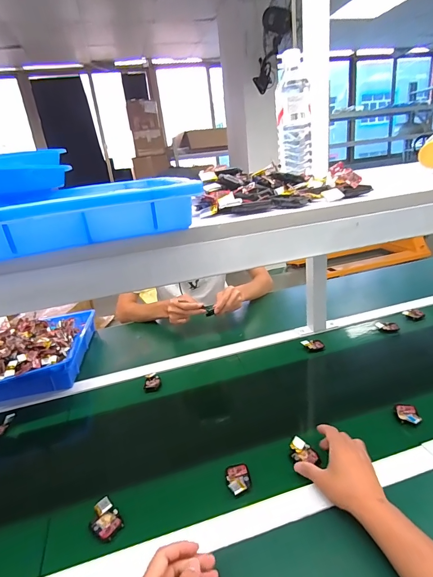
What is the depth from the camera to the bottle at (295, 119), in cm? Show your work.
Edges: (290, 48), (295, 174)
Actual size across the line of sight ≈ 23.2 cm
Apparent size = √((295 − 290)² + (174 − 48)²) = 126 px
Focal length ≈ 330 px
Distance from the camera = focal length × actual size ÷ apparent size = 330 × 23.2 ÷ 126 = 60.8 cm
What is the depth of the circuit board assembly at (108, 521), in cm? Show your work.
Edges: (94, 505), (116, 534)
Actual size across the line of sight ≈ 5.3 cm
Apparent size = √((116 − 94)² + (534 − 505)²) = 36 px
Distance from the camera = focal length × actual size ÷ apparent size = 330 × 5.3 ÷ 36 = 48.6 cm
